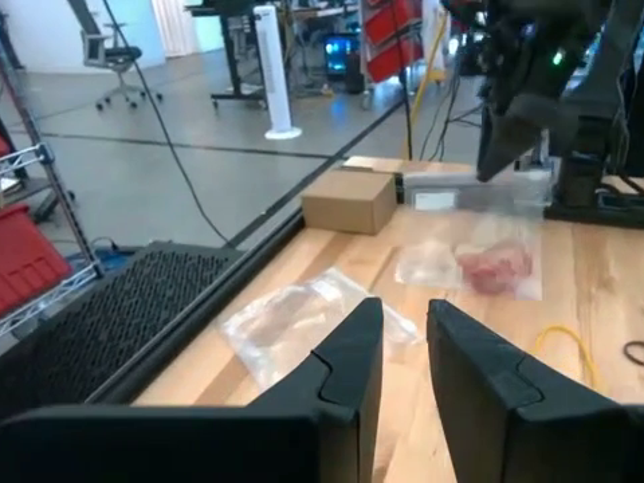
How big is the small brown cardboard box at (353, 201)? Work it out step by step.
Actual span ~ 14.0 cm
Edges: (302, 197), (397, 206)
Span in the image = sqrt((397 - 302)**2 + (206 - 197)**2) = 95 px
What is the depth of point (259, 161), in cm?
314.2
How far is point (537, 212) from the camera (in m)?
0.614
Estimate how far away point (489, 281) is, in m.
0.494
